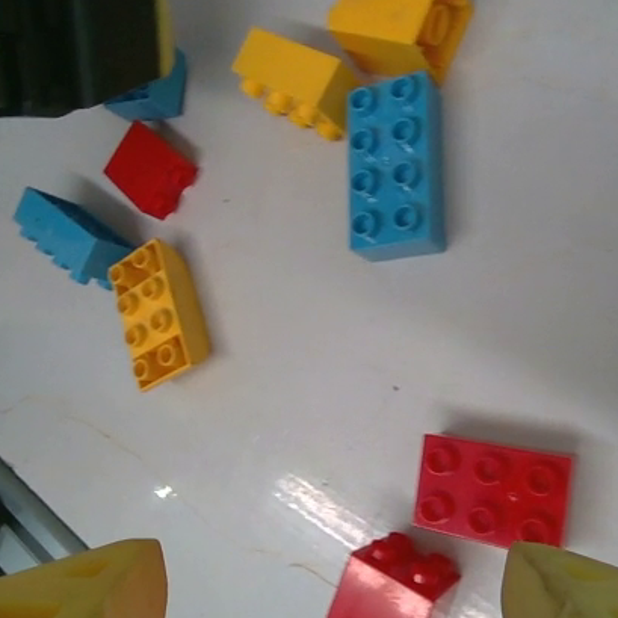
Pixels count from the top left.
If you removed whichever of the blue lego seen at [392, 115] or the blue brick seen at [153, 101] is further right in the image, which would remain? Answer: the blue brick
If this photo is mirrored horizontally, which side of the blue lego seen at [392, 115] will the blue brick seen at [153, 101] be on, left or right? Answer: right
